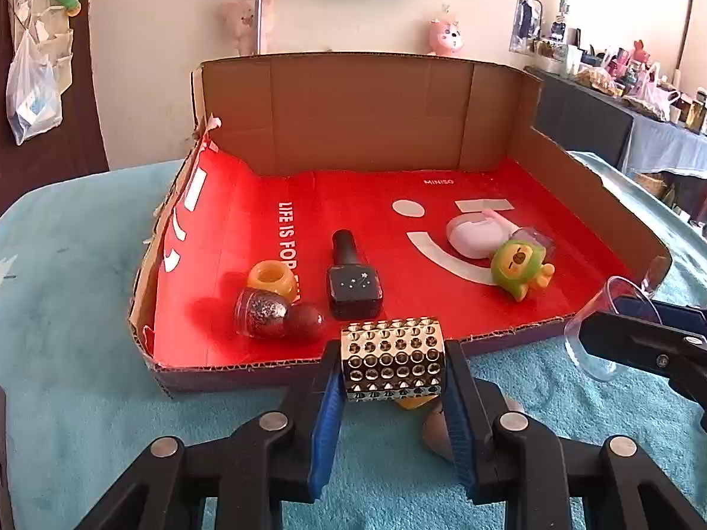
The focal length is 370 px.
Toward the shiny studded metal roll, the red-lined cardboard tray @ (x=306, y=158) must move in the image in this vertical direction: down.
The depth of the shiny studded metal roll relative to the red-lined cardboard tray @ (x=306, y=158), from the camera's perspective: closer.
